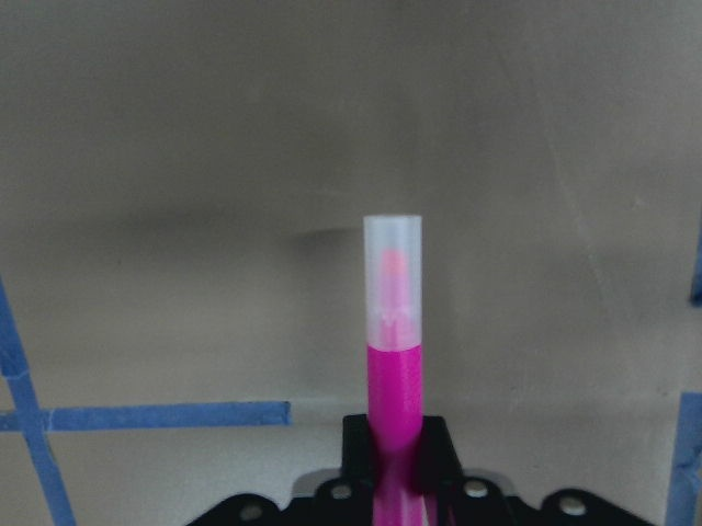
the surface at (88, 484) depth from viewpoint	8.4 in
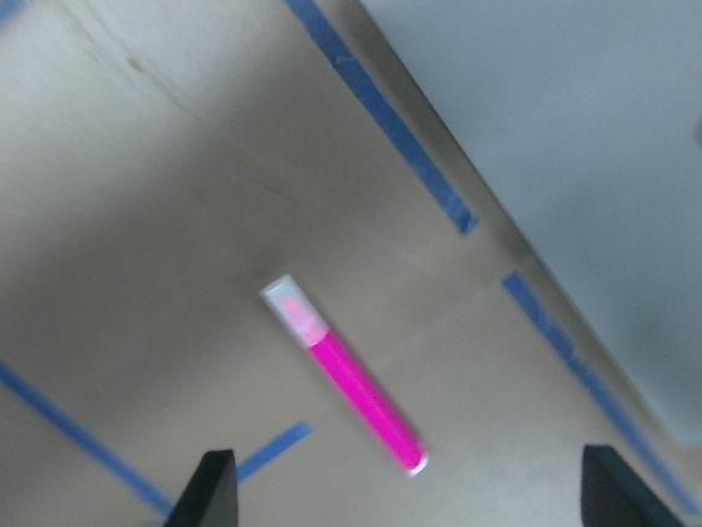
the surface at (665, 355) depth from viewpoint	10.9 in
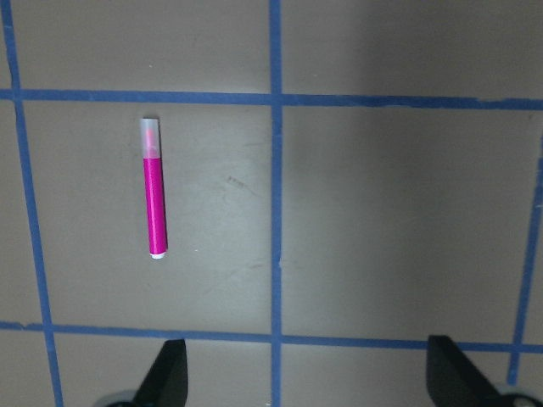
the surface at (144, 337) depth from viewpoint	16.4 in
